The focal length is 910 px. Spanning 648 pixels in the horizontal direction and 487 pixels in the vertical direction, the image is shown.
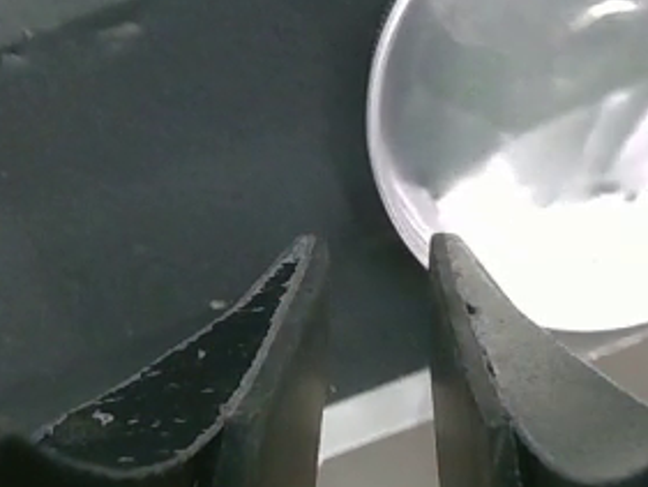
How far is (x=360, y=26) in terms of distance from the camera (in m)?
0.15

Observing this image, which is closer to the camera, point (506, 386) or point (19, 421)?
point (506, 386)

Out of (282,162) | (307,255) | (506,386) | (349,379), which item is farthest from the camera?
(349,379)

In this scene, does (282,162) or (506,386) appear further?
(282,162)

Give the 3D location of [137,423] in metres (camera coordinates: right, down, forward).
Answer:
(-0.016, 0.015, 0.081)

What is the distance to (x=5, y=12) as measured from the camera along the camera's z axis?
150 millimetres

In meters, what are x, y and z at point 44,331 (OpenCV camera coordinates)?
(-0.052, 0.016, 0.177)

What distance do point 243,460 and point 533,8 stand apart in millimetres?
104

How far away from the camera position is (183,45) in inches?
6.05

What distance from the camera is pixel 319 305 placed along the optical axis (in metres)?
0.14

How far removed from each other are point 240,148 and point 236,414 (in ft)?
0.28

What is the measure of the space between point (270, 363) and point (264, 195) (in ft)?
0.24

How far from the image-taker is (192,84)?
6.17 inches

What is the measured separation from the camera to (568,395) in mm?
86

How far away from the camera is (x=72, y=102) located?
0.516ft

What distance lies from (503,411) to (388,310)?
0.322ft

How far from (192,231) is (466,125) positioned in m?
0.05

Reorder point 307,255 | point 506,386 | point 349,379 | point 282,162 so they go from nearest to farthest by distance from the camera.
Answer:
point 506,386, point 307,255, point 282,162, point 349,379

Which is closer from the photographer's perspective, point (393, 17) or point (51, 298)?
point (393, 17)

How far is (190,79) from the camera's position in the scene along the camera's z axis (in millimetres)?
156

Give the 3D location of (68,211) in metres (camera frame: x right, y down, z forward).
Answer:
(-0.045, -0.006, 0.166)

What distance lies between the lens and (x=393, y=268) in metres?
0.18
